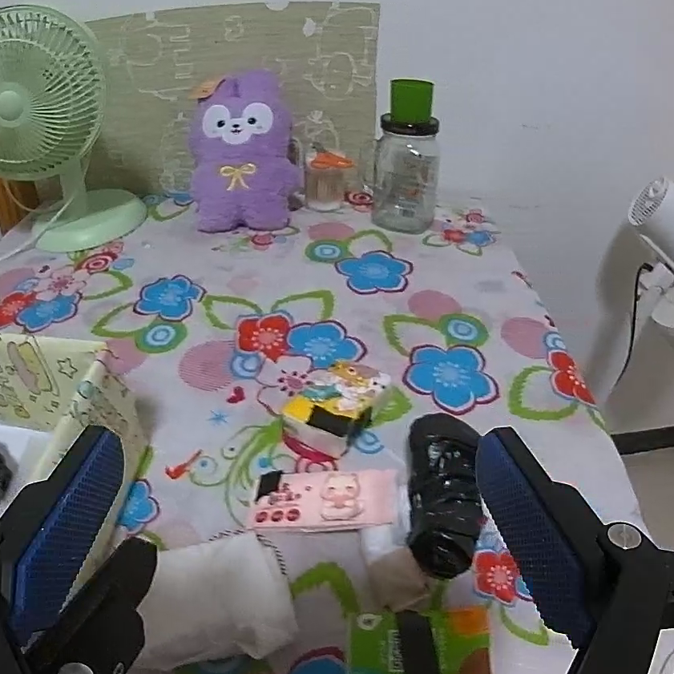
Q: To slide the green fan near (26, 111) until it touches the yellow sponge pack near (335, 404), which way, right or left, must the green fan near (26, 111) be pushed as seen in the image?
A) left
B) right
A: B) right
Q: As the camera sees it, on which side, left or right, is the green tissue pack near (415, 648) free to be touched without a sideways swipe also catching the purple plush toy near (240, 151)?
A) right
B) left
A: A) right
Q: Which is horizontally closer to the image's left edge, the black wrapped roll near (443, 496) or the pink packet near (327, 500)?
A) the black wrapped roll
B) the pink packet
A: B) the pink packet
